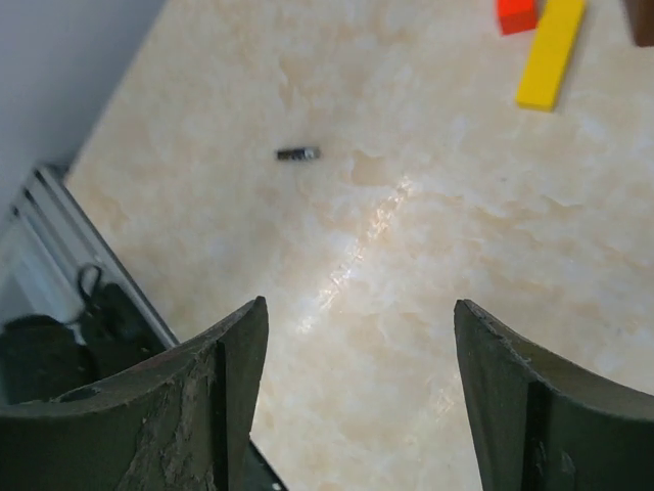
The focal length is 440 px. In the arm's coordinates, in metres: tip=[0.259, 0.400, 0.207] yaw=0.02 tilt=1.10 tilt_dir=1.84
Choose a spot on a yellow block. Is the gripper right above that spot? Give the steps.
Yellow block: at (557, 31)
Spot straight below the gripper: (477, 318)
Offset right in the image ≈ 0.068 m
Offset up in the image ≈ 0.187 m
Image right, in the arm's axes = (cos(yaw), sin(yaw)) = (cos(0.02), sin(0.02)) = (1.000, 0.020)
Image up, in the arm's axes = (-sin(yaw), cos(yaw)) = (-0.020, 1.000)
Move = offset right × image right + offset up × image up = 0.068 × (1.000, 0.020) + 0.187 × (-0.020, 1.000) = (0.064, 0.188) m
Target = tip + move = (0.259, 0.400) + (0.064, 0.188) = (0.323, 0.588) m
Distance to move = √(0.064² + 0.188²) = 0.199 m
Lined up (within 0.02 m)? 0.199 ≥ 0.02, so no
